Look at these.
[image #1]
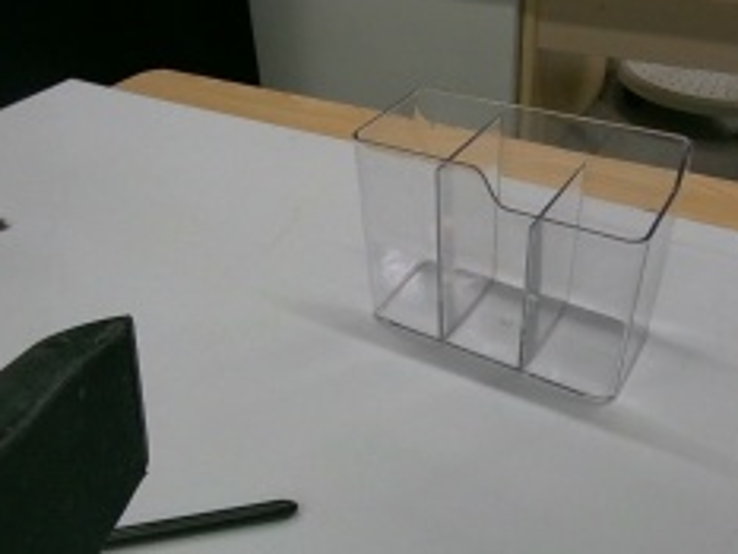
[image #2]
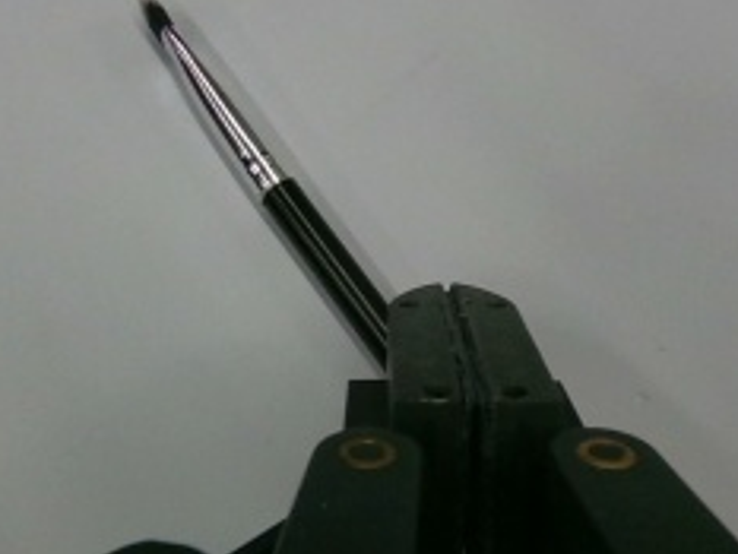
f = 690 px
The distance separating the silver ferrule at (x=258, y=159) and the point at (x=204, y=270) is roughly 25 millimeters.
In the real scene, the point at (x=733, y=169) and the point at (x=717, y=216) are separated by 12 millimeters, point to point.
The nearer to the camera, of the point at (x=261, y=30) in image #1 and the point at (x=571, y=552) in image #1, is the point at (x=571, y=552) in image #1.
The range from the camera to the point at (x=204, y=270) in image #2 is 127 millimeters.
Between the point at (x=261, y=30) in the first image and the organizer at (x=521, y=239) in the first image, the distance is 1718 millimeters.
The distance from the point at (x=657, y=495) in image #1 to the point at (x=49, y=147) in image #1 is 508 millimeters.
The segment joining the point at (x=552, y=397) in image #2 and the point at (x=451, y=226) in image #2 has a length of 59 millimeters.
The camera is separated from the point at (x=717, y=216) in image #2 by 130 millimeters.
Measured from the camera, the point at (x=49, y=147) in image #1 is 557 millimeters away.
